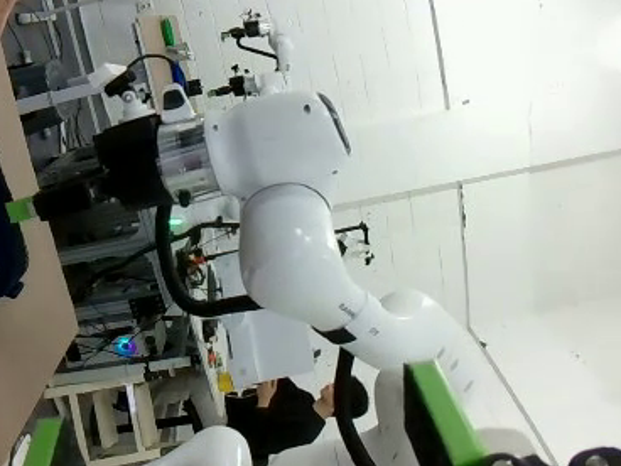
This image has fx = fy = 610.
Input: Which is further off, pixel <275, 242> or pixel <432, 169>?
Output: Pixel <432, 169>
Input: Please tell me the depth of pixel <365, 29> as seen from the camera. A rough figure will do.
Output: Around 336 cm
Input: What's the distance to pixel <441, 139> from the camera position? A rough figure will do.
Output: Around 362 cm
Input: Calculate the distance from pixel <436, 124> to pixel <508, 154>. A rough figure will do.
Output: Around 52 cm
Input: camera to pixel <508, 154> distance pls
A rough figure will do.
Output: Around 367 cm
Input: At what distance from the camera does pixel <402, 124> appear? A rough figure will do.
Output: Around 357 cm
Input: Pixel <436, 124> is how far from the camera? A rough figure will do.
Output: Around 359 cm
